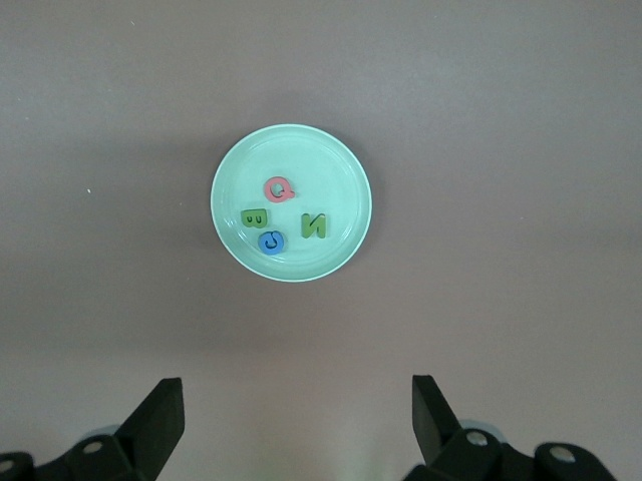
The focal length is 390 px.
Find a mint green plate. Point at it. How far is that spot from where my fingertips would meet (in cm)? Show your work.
Where the fingertips would meet: pixel (297, 383), depth ≈ 16.4 cm
Mint green plate: pixel (324, 174), depth ≈ 48.3 cm
Ahead = object depth - fingertip depth = 48.3 - 16.4 = 31.9 cm
Right of the fingertips ≈ 1.2 cm
Down from the fingertips ≈ -14.3 cm
Distance = √(ahead² + right² + down²) = √(31.9² + 1.2² + (-14.3)²) = 35.0 cm
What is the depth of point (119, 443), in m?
0.110
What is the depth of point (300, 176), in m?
0.485
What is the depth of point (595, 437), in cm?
59.6
